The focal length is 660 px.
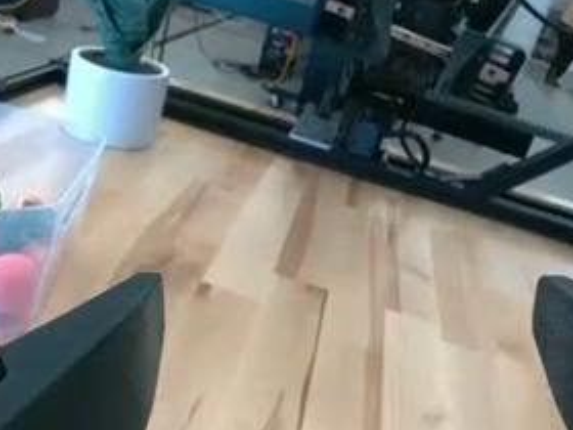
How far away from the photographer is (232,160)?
0.658m

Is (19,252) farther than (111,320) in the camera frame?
Yes

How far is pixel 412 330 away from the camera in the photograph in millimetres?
476

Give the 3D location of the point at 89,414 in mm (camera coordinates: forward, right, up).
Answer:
(78, -23, -23)

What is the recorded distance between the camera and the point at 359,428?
1.218ft

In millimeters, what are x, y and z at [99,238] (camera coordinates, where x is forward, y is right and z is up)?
(472, -133, -16)

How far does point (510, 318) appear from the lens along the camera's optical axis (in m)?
0.528

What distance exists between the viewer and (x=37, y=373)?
7.1 centimetres

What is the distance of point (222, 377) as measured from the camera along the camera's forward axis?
376mm

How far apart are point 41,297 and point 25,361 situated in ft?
1.018

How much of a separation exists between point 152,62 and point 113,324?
62.3 cm

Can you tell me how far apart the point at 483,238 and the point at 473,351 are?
0.210 metres

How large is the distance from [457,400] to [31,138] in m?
0.347

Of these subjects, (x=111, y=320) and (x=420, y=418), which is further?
(x=420, y=418)

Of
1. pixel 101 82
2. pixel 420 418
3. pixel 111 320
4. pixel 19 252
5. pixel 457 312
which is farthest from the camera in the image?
pixel 101 82

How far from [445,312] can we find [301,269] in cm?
11.5

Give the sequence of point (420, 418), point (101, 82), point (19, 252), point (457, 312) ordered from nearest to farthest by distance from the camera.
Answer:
1. point (19, 252)
2. point (420, 418)
3. point (457, 312)
4. point (101, 82)

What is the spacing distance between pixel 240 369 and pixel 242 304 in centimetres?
6.6

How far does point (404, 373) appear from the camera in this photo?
43.0 centimetres

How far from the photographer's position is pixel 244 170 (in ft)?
2.117

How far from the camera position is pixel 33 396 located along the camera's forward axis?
0.067 metres

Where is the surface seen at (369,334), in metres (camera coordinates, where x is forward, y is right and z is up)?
(0.455, 0.056, -0.081)

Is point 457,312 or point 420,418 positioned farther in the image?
point 457,312
